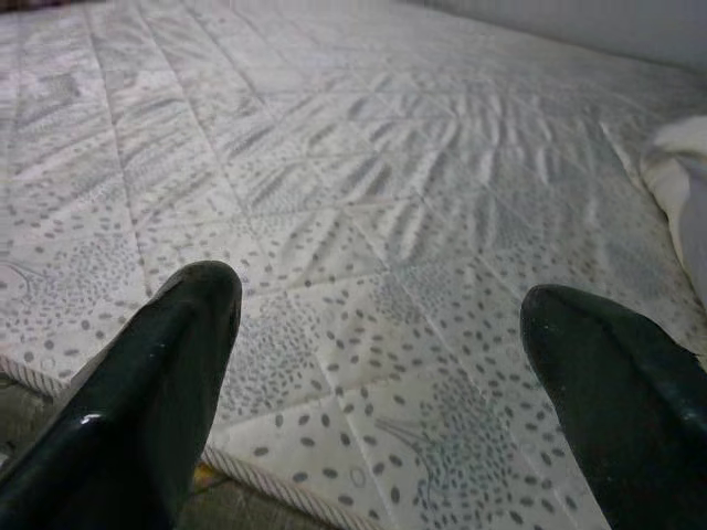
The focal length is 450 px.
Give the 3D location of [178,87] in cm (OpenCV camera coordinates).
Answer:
(-24.3, -24.1, 61.3)

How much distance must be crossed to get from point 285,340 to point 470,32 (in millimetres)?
1057

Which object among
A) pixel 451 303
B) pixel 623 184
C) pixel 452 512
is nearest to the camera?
pixel 452 512

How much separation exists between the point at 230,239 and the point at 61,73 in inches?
16.50

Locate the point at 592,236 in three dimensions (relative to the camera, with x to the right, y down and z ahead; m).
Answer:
(0.262, -0.030, 0.495)

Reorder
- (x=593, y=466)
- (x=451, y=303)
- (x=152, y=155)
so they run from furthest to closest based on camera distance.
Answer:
1. (x=152, y=155)
2. (x=451, y=303)
3. (x=593, y=466)

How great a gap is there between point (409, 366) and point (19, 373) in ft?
0.81

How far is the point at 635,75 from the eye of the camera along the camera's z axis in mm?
1032

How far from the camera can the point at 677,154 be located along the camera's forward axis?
53.0 centimetres

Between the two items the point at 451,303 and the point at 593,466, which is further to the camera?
the point at 451,303

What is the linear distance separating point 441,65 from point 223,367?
2.924 ft

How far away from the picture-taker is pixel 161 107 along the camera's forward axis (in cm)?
56.0

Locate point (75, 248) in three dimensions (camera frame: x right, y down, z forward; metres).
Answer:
(-0.222, -0.012, 0.354)

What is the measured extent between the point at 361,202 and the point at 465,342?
191 mm

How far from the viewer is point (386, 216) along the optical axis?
45.4 cm

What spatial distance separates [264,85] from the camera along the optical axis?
660mm

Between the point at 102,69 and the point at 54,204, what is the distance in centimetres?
33.3

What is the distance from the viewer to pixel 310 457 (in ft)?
0.85

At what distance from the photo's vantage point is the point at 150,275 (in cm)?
34.5

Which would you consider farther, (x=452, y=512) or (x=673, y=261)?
(x=673, y=261)

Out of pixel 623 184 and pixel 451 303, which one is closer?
pixel 451 303

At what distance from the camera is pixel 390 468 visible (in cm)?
26.3

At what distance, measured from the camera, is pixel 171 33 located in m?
0.78
